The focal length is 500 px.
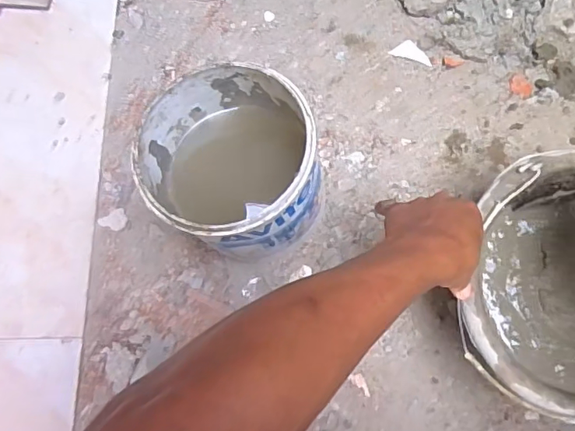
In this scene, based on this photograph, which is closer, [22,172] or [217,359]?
[217,359]

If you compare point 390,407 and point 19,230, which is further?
point 19,230

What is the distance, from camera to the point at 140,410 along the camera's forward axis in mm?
223

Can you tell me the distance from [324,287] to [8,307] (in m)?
0.505

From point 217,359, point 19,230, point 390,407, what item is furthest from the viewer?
point 19,230

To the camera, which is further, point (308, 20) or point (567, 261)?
point (308, 20)

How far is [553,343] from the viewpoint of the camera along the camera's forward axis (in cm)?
48.7

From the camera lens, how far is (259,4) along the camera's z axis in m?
0.721

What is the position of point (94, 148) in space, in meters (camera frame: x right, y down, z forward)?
(-0.258, -0.093, 0.680)

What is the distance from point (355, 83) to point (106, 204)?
0.370 m

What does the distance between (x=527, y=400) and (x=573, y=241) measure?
168mm

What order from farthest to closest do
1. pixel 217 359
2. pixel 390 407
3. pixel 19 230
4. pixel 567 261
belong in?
1. pixel 19 230
2. pixel 390 407
3. pixel 567 261
4. pixel 217 359

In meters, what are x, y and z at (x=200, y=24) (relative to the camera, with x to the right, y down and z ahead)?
(-0.128, -0.282, 0.718)

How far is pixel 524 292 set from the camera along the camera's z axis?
496 millimetres

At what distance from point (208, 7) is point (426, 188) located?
1.352ft

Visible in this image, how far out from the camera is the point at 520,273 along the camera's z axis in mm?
498

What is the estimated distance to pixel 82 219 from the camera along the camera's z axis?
2.199ft

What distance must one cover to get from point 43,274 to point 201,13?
1.361 ft

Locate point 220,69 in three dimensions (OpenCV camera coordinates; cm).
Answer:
(-7.0, -15.4, 51.6)

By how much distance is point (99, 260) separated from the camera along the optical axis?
66.2 cm

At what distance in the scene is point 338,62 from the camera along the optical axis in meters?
0.672

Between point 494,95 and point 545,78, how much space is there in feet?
0.273

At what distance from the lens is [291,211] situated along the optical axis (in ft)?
1.679
